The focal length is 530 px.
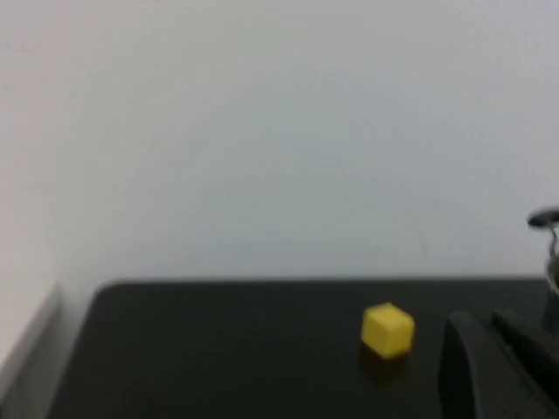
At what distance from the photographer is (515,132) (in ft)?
2.21

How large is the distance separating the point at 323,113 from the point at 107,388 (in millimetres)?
376

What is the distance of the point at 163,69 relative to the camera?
1.896 feet

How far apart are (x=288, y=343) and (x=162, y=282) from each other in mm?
188

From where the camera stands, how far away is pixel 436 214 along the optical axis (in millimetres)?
698

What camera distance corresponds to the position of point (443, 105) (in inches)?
25.27

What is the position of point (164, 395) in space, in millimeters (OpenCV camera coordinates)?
(-94, 148, 450)

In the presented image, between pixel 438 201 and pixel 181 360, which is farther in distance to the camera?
pixel 438 201

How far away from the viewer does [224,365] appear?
493mm

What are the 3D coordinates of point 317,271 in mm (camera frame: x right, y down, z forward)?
(55, 67, 703)

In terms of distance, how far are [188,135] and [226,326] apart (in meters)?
0.22

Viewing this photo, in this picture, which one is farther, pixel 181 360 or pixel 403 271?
pixel 403 271

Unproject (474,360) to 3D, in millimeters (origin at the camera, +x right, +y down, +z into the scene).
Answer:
(33, 23, 89)

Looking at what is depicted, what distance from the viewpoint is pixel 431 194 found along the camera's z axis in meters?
0.69

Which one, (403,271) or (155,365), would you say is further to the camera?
(403,271)

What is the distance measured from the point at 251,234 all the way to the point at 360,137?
180mm

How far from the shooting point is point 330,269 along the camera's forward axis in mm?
706

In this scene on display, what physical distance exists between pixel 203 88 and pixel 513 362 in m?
0.55

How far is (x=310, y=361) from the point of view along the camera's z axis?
0.51 meters

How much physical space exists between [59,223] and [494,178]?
545 millimetres

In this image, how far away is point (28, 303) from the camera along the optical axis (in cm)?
59.3
